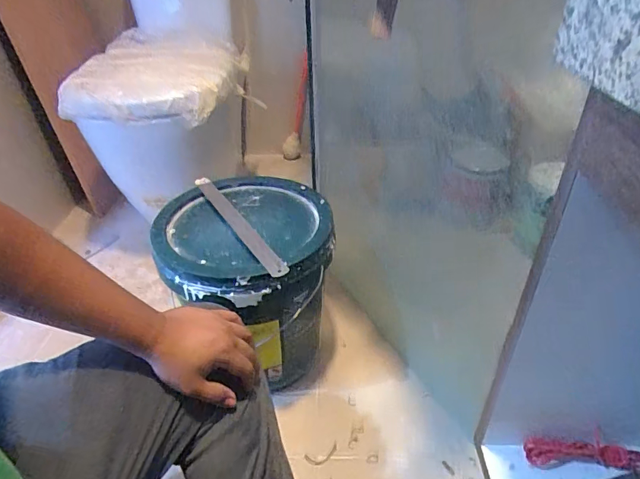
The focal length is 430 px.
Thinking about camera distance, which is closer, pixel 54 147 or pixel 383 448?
pixel 383 448

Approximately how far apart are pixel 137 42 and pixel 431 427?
1279 millimetres

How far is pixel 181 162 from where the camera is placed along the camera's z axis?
1.016m

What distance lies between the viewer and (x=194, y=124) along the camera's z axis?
959 mm

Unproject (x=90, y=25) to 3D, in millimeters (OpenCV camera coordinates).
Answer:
(-675, -630, 1264)

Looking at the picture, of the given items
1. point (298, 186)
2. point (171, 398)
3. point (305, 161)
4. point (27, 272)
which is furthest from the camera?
point (305, 161)

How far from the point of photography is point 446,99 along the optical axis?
1.210 m

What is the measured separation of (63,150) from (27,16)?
34.4 centimetres

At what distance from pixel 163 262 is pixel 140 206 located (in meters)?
0.534

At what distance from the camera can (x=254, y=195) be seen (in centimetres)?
84.5

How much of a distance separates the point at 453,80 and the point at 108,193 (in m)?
1.035

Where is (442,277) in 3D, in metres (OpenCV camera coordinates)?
(0.397, 0.123, 1.396)

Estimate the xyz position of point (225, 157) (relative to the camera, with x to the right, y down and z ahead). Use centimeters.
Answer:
(-31.4, -27.3, 142.3)

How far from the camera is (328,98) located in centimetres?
133.1

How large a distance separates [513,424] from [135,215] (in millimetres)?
1108

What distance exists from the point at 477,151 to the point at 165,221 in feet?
2.988

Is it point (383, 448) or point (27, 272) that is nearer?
point (27, 272)

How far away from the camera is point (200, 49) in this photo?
45.07 inches

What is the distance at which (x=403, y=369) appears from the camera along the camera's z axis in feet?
2.867

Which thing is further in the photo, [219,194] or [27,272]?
[219,194]

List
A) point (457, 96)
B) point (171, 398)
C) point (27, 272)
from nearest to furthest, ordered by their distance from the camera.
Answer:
point (27, 272), point (171, 398), point (457, 96)

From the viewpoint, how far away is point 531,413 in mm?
545

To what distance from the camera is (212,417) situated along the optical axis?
51.6 cm
